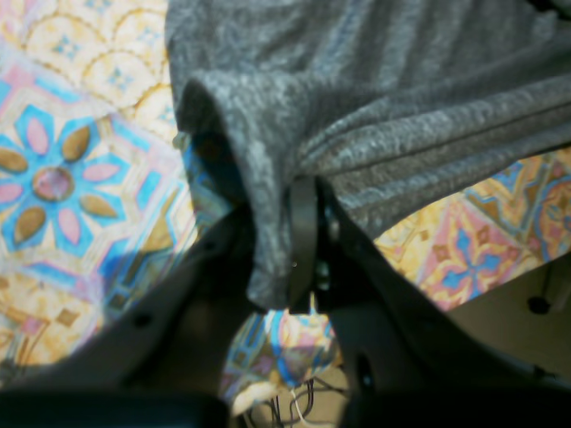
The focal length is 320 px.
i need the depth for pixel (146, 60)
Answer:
17.7 cm
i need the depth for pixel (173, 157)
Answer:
18.2 cm
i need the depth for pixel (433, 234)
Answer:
24.4 cm
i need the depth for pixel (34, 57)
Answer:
16.1 cm
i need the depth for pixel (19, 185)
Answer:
15.9 cm
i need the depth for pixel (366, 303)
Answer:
7.5 cm
